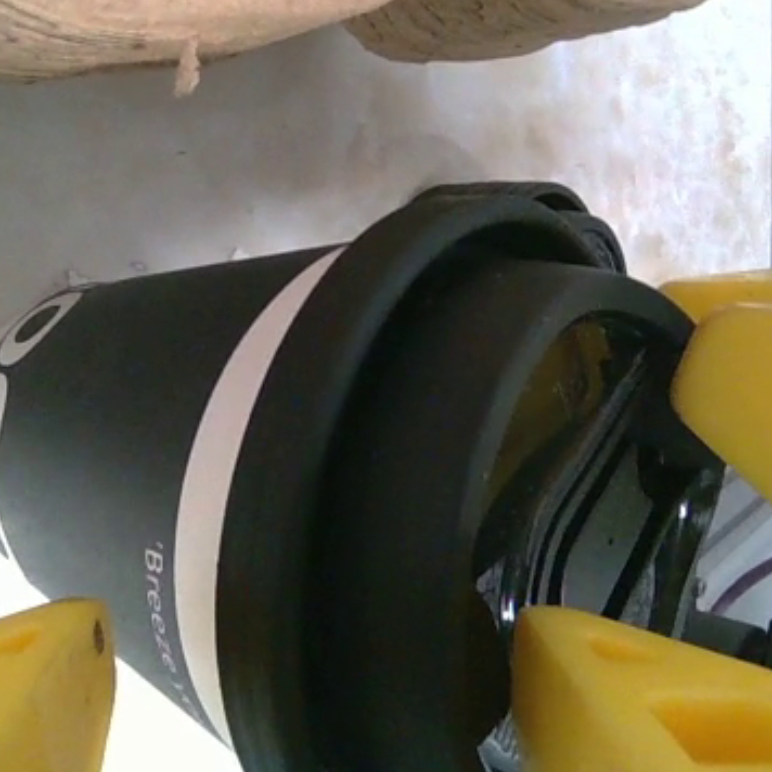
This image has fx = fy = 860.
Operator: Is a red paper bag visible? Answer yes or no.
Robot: no
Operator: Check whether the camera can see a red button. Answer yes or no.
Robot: no
